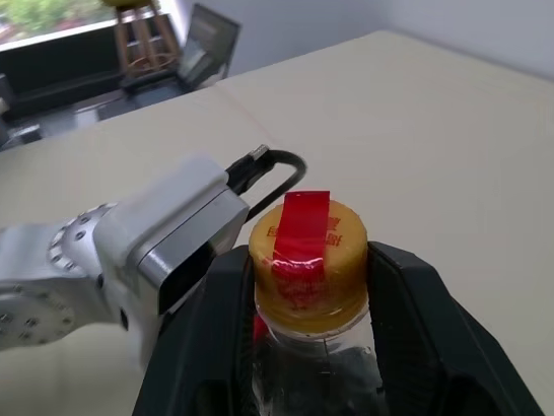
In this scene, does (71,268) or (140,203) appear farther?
(71,268)

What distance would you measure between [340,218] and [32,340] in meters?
0.208

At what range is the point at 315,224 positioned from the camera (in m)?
0.097

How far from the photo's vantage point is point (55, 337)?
22.3 centimetres

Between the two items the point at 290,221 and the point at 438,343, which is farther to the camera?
the point at 290,221

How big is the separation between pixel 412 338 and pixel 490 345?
0.039ft

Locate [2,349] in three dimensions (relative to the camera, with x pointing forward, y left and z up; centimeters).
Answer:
(21.7, 15.5, -8.0)

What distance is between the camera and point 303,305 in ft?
0.297

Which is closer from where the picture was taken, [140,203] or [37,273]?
[140,203]

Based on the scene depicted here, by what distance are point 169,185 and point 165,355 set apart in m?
0.088

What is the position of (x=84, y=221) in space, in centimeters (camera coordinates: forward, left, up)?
(21.5, 10.5, -0.8)

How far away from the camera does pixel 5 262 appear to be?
0.664 feet

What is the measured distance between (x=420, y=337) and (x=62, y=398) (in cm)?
31.5

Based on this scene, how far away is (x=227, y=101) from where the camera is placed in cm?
68.2

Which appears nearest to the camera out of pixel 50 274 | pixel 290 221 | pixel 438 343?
pixel 438 343

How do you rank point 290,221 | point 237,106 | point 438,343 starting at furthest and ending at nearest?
point 237,106 → point 290,221 → point 438,343

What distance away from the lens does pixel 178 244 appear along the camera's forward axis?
0.132m

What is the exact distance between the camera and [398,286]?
0.254ft

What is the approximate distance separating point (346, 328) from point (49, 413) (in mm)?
289

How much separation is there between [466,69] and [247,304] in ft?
2.244

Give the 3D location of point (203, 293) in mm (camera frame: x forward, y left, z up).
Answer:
(74, 14, -16)

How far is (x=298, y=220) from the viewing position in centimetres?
9.8

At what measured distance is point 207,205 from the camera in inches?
5.61
